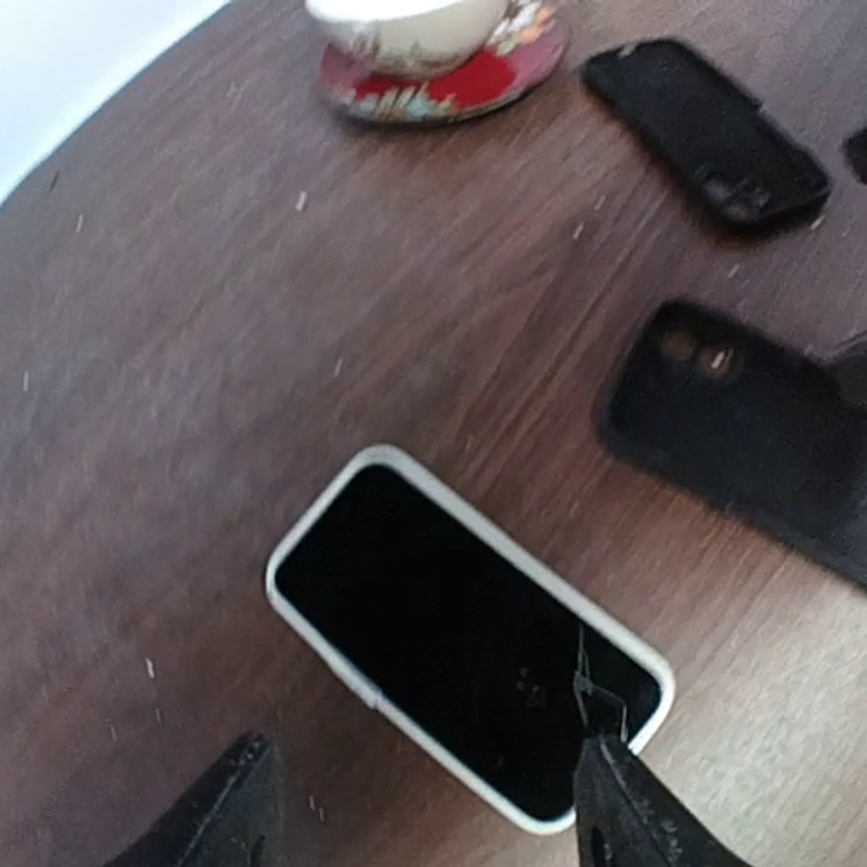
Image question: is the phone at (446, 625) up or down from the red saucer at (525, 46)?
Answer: down
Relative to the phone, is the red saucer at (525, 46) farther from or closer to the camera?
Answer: farther
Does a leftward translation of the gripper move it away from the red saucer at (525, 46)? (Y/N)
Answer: Y.
